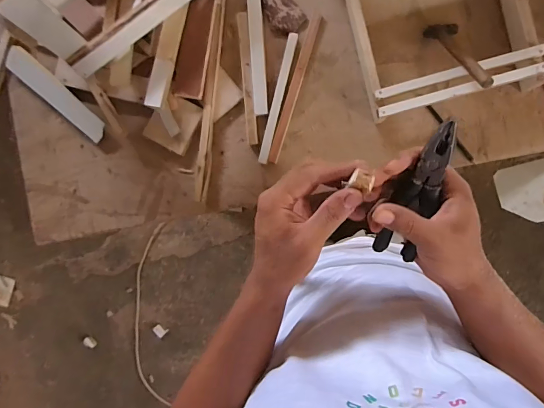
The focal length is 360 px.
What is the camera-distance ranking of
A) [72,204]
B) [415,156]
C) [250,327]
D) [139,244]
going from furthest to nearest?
[139,244], [72,204], [250,327], [415,156]

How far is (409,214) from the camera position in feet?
0.960

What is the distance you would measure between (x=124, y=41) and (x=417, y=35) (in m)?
0.533

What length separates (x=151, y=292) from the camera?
158.7 centimetres

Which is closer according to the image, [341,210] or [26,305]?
[341,210]

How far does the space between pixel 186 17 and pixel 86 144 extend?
31.8cm

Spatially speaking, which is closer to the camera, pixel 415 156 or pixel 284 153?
pixel 415 156

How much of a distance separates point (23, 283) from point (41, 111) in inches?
48.92

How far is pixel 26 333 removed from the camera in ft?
5.893

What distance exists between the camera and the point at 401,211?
291mm

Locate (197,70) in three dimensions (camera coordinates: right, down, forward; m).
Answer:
(-0.139, -0.252, 0.702)

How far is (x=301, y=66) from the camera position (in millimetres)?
694

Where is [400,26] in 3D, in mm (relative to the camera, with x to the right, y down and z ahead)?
(242, -332, 658)

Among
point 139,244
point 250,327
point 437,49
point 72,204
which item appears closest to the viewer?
point 250,327

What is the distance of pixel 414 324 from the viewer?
1.219 ft

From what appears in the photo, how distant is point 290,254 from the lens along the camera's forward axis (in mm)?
314

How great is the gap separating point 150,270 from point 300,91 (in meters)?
1.147

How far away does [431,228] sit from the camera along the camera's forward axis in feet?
0.960

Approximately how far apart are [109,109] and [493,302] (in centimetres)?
70.9

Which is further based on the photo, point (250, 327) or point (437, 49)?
point (437, 49)

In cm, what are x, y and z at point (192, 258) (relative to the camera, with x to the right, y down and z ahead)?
(-33.0, 23.0, 156.9)

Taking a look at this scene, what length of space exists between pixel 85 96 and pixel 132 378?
1358 mm

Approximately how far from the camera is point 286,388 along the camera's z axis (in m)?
0.318
